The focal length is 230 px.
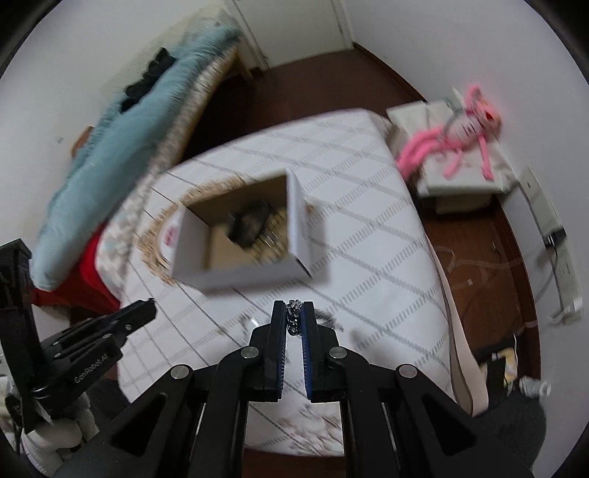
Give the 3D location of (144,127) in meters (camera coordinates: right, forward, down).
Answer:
(-0.467, 0.526, -0.386)

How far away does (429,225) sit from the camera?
2.231 feet

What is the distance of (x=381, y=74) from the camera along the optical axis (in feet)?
3.787

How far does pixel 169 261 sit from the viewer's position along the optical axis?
38.0cm

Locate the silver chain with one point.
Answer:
(293, 319)

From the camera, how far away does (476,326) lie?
504 mm

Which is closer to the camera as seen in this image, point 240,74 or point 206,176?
point 206,176

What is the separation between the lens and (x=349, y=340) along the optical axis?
9.39 inches

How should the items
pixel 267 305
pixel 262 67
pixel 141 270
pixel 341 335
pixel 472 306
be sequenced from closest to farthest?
pixel 341 335 < pixel 267 305 < pixel 141 270 < pixel 472 306 < pixel 262 67

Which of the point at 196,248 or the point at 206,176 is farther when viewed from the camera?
the point at 206,176

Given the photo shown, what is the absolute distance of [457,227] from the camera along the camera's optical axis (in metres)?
0.640

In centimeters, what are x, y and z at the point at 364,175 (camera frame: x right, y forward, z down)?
(11.0, 32.1, -11.4)

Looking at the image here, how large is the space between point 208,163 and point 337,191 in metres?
0.316

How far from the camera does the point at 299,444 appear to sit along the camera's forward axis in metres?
0.199

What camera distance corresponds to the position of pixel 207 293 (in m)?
0.325

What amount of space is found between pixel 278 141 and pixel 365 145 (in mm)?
173

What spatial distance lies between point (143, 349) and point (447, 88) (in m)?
1.274

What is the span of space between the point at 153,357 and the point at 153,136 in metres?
0.637
